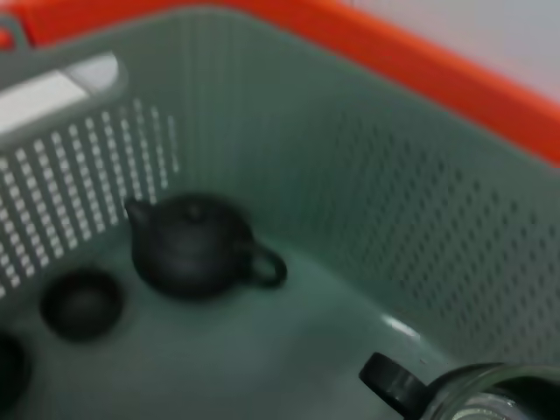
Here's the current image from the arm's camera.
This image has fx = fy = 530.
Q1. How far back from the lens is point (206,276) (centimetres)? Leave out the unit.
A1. 33.5

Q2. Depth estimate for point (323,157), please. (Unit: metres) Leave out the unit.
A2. 0.319

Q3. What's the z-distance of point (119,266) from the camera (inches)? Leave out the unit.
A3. 14.6

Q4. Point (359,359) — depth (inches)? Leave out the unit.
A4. 13.5

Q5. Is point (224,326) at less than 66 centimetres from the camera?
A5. Yes

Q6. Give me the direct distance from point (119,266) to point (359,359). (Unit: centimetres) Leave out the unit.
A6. 17.5

